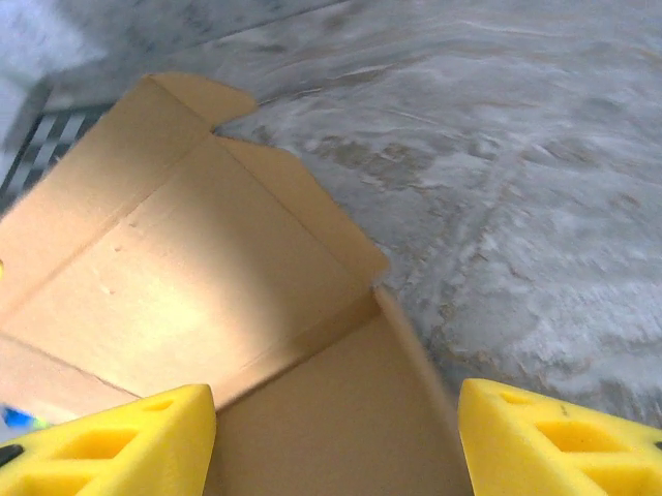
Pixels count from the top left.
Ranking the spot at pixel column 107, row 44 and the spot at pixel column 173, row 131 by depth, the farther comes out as the spot at pixel column 107, row 44.
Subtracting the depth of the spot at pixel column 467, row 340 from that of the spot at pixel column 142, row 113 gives -10.5 cm.
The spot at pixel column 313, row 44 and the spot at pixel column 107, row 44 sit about 36.7 cm from each other.
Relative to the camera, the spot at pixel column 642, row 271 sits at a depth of 24.7 cm.
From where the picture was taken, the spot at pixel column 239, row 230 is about 22.9 cm away.
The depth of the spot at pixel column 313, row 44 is 46.0 cm.
